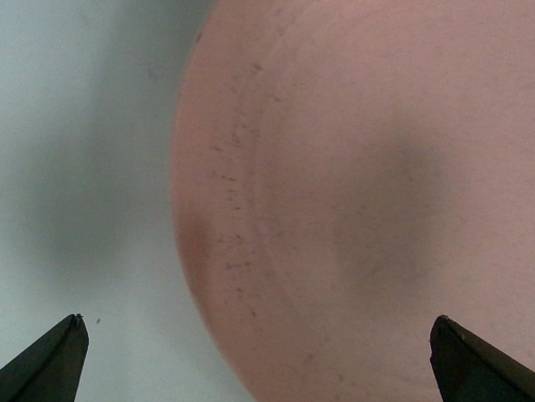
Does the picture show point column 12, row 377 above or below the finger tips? Below.
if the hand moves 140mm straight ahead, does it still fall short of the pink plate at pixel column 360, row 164 No.
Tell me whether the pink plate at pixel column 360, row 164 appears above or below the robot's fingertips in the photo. Above.
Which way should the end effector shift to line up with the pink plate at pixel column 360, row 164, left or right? right
